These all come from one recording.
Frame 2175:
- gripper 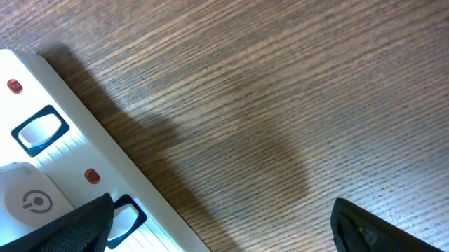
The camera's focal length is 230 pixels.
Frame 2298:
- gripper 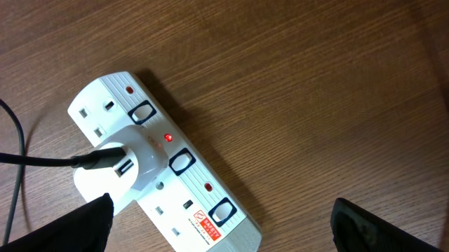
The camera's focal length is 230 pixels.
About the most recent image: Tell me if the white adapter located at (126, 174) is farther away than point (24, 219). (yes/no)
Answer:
no
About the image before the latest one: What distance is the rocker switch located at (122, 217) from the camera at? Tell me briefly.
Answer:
It's 4.1 inches away.
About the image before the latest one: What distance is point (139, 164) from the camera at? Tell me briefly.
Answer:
About 4.8 inches.
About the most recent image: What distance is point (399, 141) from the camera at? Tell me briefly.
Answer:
Depth: 7.6 inches.
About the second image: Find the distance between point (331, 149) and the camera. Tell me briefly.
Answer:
About 7.9 inches.
